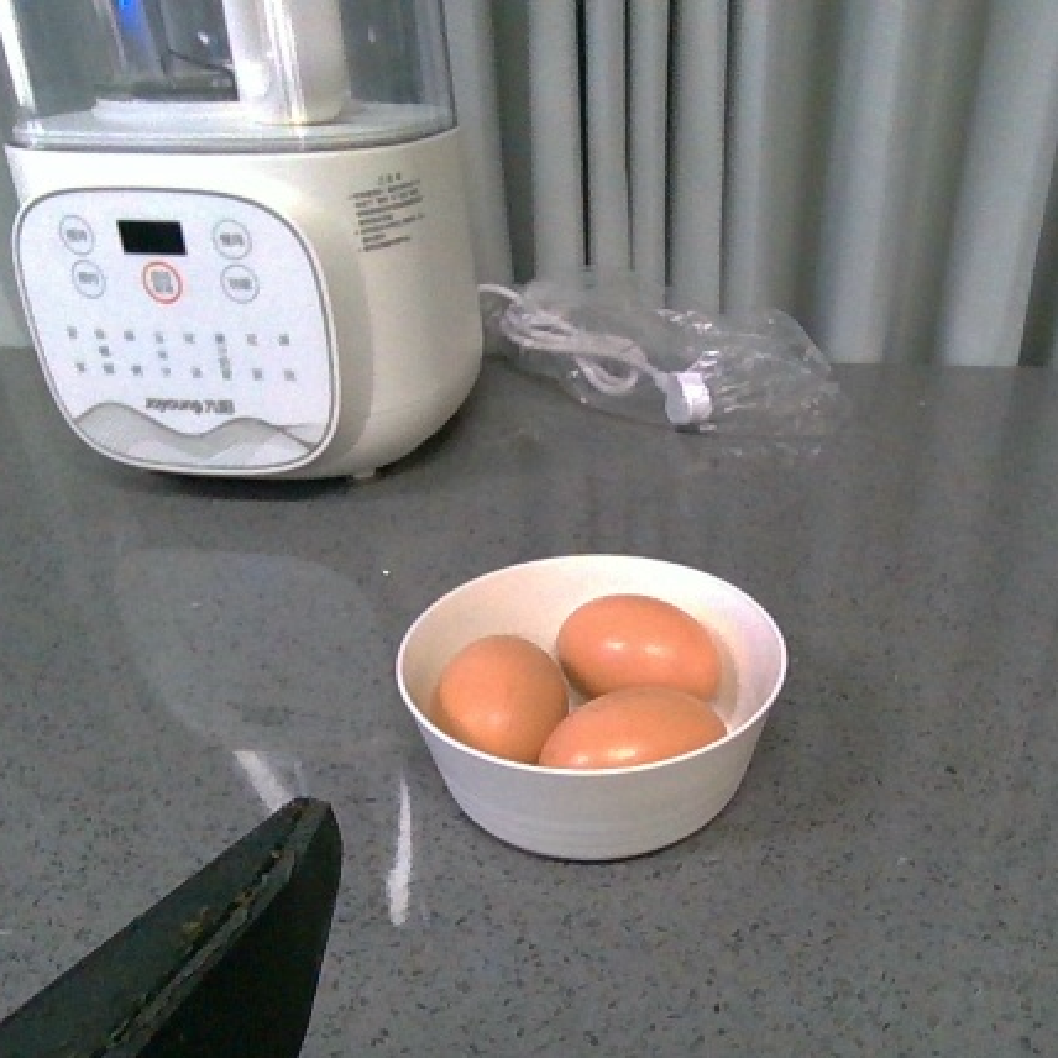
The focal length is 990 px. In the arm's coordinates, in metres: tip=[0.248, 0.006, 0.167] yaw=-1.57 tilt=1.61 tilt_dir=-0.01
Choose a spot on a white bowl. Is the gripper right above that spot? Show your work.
White bowl: at (634, 809)
Spot straight below the gripper: below the image
Error right in the image: about -0.011 m
Error up in the image: about 0.136 m
Image right, in the arm's axes = (cos(yaw), sin(yaw)) = (cos(-1.57), sin(-1.57)) = (0.001, -1.000)
Image up, in the arm's axes = (-sin(yaw), cos(yaw)) = (1.000, 0.001)
Move = error right * image right + error up * image up = -0.011 * (0.001, -1.000) + 0.136 * (1.000, 0.001) = (0.136, 0.011) m
New position = tip + move = (0.248, 0.006) + (0.136, 0.011) = (0.384, 0.017) m
Distance to move = sqrt(0.136^2 + 0.011^2) = 0.136 m
Lined up (within 0.02 m)? 0.136 >= 0.02, so no
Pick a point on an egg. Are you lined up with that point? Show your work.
Egg: at (629, 727)
Spot straight below the gripper: below the image
Error right in the image: about -0.012 m
Error up in the image: about 0.153 m
Image right, in the arm's axes = (cos(yaw), sin(yaw)) = (cos(-1.57), sin(-1.57)) = (0.001, -1.000)
Image up, in the arm's axes = (-sin(yaw), cos(yaw)) = (1.000, 0.001)
Move = error right * image right + error up * image up = -0.012 * (0.001, -1.000) + 0.153 * (1.000, 0.001) = (0.153, 0.012) m
New position = tip + move = (0.248, 0.006) + (0.153, 0.012) = (0.401, 0.018) m
Distance to move = sqrt(0.153^2 + 0.012^2) = 0.153 m
Lined up (within 0.02 m)? 0.153 >= 0.02, so no
